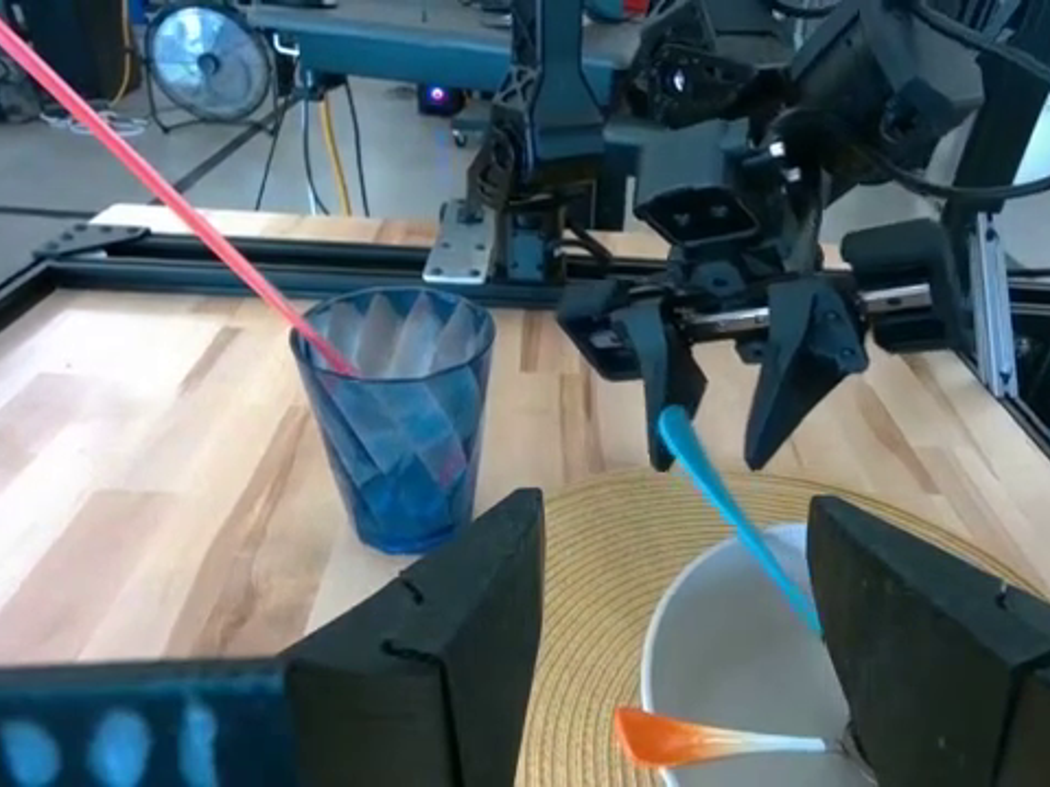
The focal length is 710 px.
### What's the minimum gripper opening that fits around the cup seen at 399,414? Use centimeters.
around 7.5 cm

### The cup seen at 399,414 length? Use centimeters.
around 12.9 cm

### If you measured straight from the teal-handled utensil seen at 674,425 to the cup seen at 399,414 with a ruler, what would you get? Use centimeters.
around 11.9 cm

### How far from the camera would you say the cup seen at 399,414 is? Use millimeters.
around 302 mm

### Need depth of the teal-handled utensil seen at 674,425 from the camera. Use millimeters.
around 310 mm

